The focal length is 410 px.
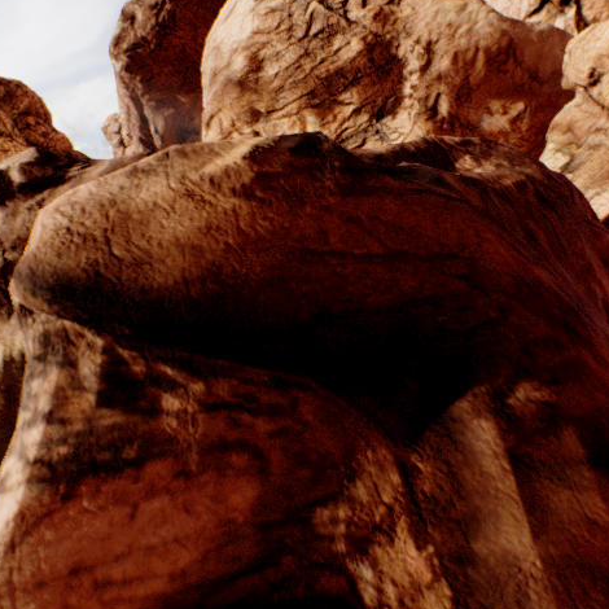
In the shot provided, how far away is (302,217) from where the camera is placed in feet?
15.5

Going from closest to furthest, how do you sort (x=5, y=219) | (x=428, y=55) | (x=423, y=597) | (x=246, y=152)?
(x=423, y=597) → (x=246, y=152) → (x=5, y=219) → (x=428, y=55)

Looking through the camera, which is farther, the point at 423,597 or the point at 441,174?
the point at 441,174

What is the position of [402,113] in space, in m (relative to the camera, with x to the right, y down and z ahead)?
(6.80, -13.26, 27.16)

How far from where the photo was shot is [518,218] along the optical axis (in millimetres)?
7582

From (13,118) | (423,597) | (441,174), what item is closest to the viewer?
(423,597)

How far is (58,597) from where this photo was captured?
360 centimetres

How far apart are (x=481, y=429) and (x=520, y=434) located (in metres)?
0.39

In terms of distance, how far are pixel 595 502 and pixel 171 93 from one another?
173 feet

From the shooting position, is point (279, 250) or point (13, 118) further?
point (13, 118)

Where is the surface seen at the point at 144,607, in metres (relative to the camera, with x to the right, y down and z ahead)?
(-1.28, 2.44, 3.71)

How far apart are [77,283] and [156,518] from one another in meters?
2.52

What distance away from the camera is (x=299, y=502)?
4339 mm

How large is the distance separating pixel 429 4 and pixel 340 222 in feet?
100

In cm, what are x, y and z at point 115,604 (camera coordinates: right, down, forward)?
(-149, 238, 367)

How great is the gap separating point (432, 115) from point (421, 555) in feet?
92.2

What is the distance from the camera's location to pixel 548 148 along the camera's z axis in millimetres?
22200

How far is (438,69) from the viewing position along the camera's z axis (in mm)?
25766

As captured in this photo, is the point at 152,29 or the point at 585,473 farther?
the point at 152,29

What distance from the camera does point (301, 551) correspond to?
164 inches

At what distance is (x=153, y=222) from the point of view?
15.6 ft

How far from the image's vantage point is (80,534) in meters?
3.82

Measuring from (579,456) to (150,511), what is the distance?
4.26 m
